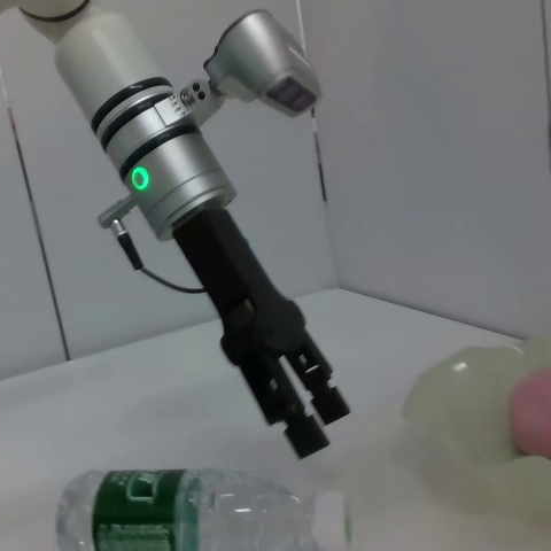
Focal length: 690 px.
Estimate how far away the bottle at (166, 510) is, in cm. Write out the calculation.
Physical size ≈ 18.2 cm
Opposite edges: (59, 510), (346, 510)
Apparent size = 346 - 59 = 287 px
Depth = focal length × physical size / apparent size = 690 × 18.2 / 287 = 43.8 cm
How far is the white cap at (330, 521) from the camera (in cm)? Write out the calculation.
Physical size ≈ 2.0 cm
Opposite edges: (313, 521), (350, 521)
Apparent size = 350 - 313 = 37 px
Depth = focal length × physical size / apparent size = 690 × 2.0 / 37 = 37.3 cm
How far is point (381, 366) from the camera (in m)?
0.704
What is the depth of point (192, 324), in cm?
96.6
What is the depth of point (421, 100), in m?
0.741
